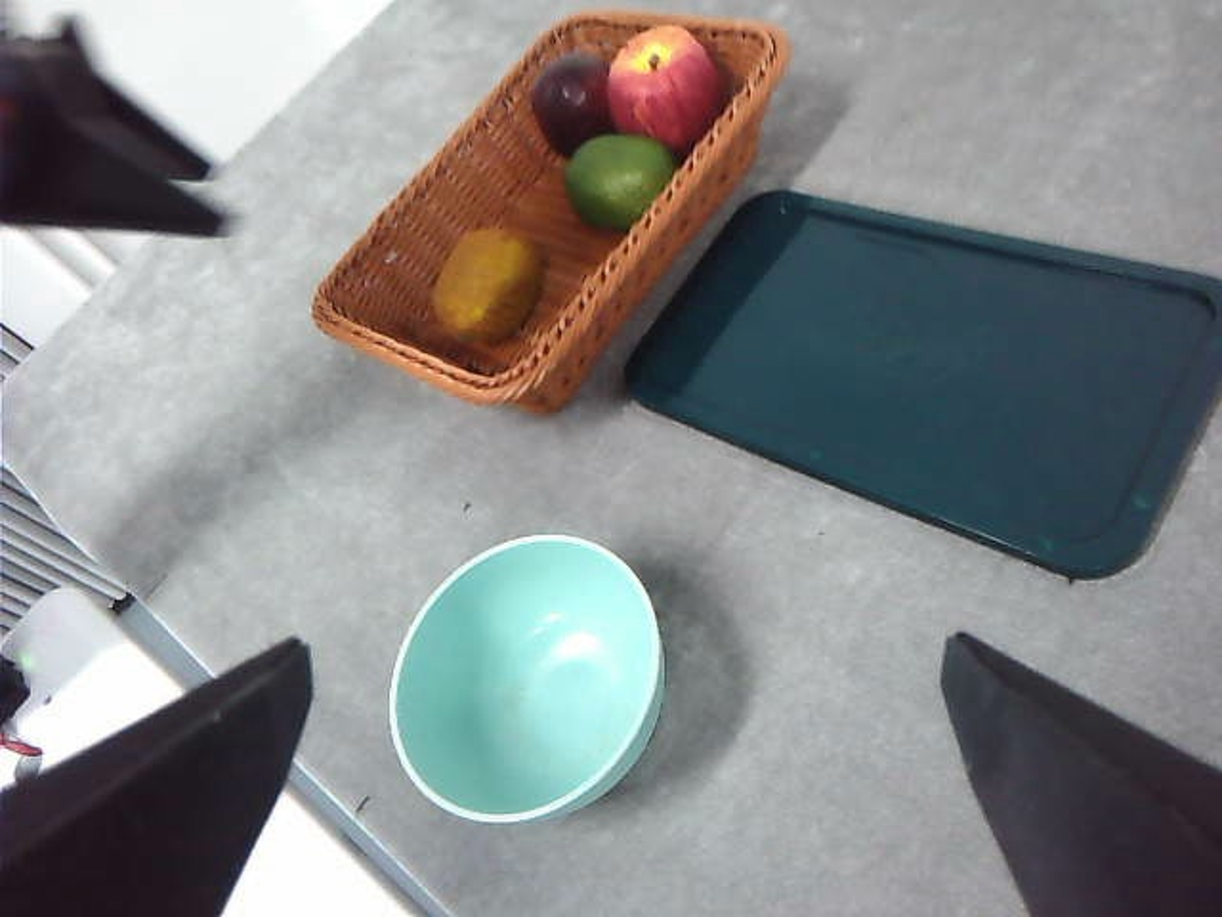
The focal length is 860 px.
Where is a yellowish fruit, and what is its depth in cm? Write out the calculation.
Pixel: (487, 285)
Opposite edges: (466, 343), (509, 231)
Span in pixels = √((509 - 466)² + (343 - 231)²) = 120 px
Real span ≈ 7.1 cm
Distance from the camera = focal length × real span / span in pixels = 860 × 7.1 / 120 = 50.9 cm
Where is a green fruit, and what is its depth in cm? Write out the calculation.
Pixel: (615, 176)
Opposite edges: (582, 217), (645, 138)
Span in pixels = √((645 - 582)² + (217 - 138)²) = 101 px
Real span ≈ 5.9 cm
Distance from the camera = focal length × real span / span in pixels = 860 × 5.9 / 101 = 50.2 cm
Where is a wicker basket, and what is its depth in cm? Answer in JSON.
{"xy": [384, 308], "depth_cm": 55.8}
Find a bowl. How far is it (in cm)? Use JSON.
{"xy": [529, 677], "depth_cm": 40.9}
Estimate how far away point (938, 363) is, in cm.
42.6
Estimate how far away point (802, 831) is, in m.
0.339
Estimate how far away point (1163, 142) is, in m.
0.455
